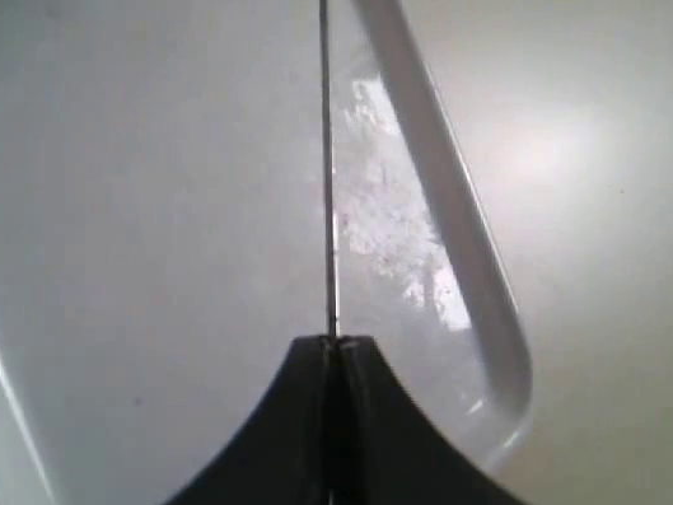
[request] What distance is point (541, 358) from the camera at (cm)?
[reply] The distance between the lens and point (541, 358) is 27.8cm.
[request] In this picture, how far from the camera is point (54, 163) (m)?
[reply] The distance between the lens and point (54, 163) is 0.156m.
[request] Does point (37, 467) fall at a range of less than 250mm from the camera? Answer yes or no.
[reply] Yes
